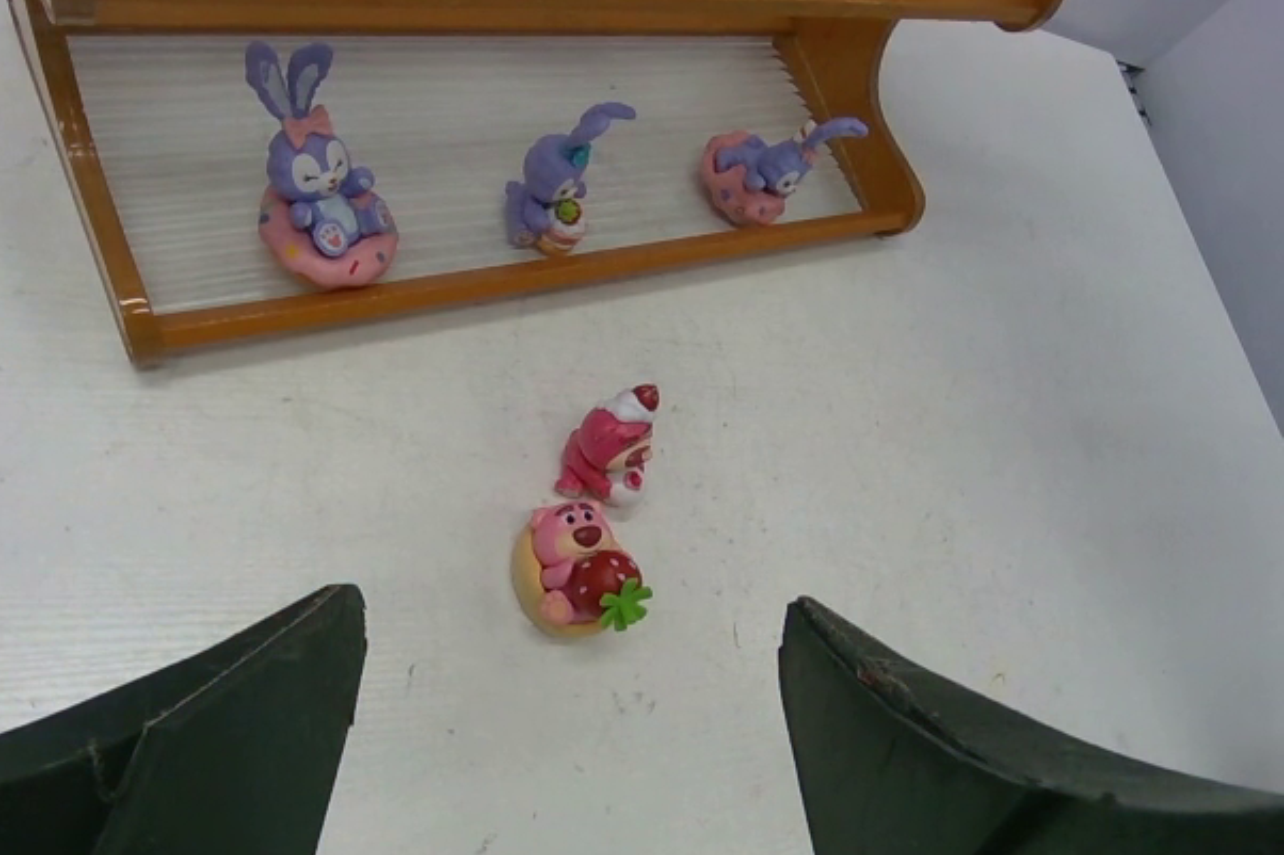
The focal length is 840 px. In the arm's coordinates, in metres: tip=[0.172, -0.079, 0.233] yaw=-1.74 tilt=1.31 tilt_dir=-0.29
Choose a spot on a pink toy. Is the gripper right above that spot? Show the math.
Pink toy: at (608, 450)
Spot straight below the gripper: (371, 751)
Offset right in the picture: about 0.084 m
Offset up in the picture: about 0.132 m
Picture right, in the arm's axes = (cos(yaw), sin(yaw)) = (cos(-1.74), sin(-1.74)) = (-0.168, -0.986)
Picture up, in the arm's axes = (-sin(yaw), cos(yaw)) = (0.986, -0.168)
Move = offset right * picture right + offset up * picture up = 0.084 * (-0.168, -0.986) + 0.132 * (0.986, -0.168) = (0.116, -0.105) m
Goal = tip + move = (0.172, -0.079) + (0.116, -0.105) = (0.288, -0.184) m
Length of the move = sqrt(0.116^2 + (-0.105)^2) = 0.156 m
Lined up (within 0.02 m)? 0.156 >= 0.02, so no
